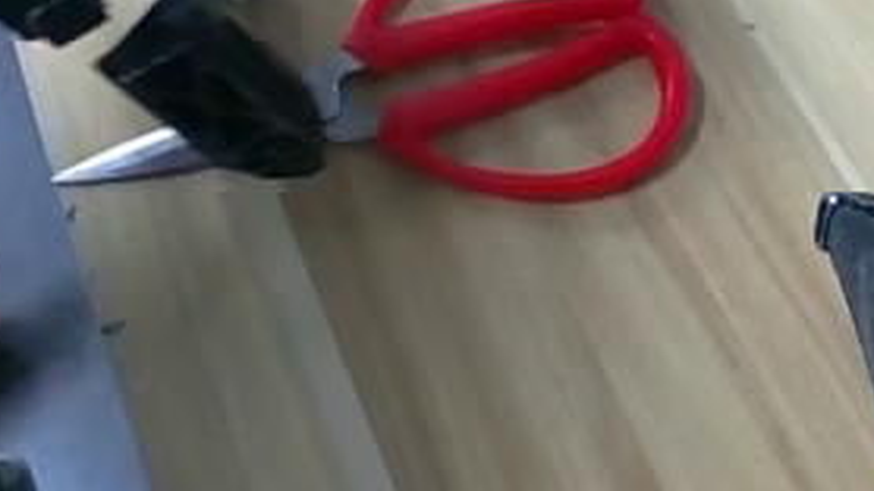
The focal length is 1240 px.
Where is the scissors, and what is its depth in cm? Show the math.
Pixel: (611, 29)
Edge pixels: (350, 140), (642, 7)
Size in the image = sqrt((642 - 350)**2 + (140 - 7)**2) = 321 px
Real size ~ 8.7 cm
Distance = focal length * real size / size in the image = 1240 * 8.7 / 321 = 33.6 cm
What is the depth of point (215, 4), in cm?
24.3
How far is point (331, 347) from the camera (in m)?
0.298
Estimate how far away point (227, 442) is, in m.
0.290
